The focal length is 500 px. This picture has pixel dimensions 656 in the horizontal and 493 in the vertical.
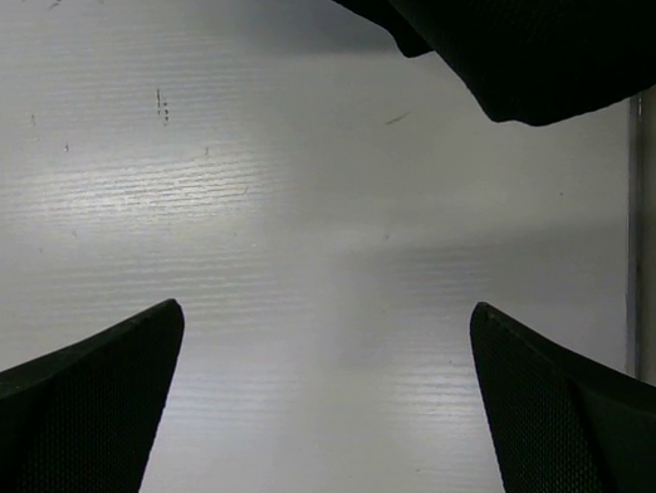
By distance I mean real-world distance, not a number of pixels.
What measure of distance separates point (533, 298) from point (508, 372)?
150mm

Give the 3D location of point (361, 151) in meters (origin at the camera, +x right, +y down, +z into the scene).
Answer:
(0.017, -0.048, 0.248)

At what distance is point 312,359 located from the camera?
0.265 meters

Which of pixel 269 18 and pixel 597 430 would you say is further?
pixel 269 18

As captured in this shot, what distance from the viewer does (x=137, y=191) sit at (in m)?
0.263

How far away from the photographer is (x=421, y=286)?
25.4 cm

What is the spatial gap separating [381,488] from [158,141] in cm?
22.2

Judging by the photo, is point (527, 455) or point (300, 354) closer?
point (527, 455)

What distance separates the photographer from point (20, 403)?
7.8 centimetres

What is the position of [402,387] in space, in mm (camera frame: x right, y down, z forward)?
(40, 75, 261)

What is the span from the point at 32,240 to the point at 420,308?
214 millimetres

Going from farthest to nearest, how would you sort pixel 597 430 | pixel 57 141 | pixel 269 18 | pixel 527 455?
1. pixel 57 141
2. pixel 269 18
3. pixel 527 455
4. pixel 597 430

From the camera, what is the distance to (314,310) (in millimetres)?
261

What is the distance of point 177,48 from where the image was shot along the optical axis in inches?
9.89

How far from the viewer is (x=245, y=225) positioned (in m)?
0.259

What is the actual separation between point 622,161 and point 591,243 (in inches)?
1.67

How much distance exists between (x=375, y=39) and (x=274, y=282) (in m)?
0.132

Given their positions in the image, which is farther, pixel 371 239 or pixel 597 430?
pixel 371 239

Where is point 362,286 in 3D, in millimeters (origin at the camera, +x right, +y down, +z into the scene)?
(18, 21, 257)

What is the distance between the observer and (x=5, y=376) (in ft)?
0.297

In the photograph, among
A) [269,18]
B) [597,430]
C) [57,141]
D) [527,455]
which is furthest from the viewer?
[57,141]

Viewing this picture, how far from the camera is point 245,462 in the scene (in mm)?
277

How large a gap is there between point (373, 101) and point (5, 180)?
202 millimetres
